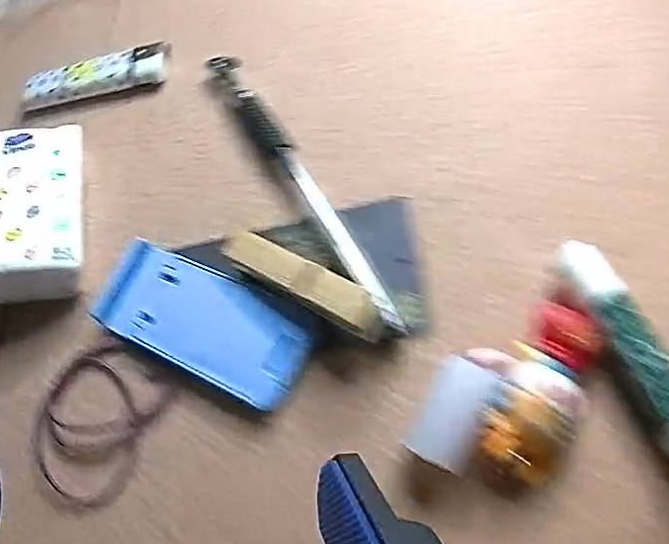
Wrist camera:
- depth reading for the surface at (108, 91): 27 cm
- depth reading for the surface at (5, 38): 32 cm
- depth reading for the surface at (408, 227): 21 cm
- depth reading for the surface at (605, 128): 21 cm
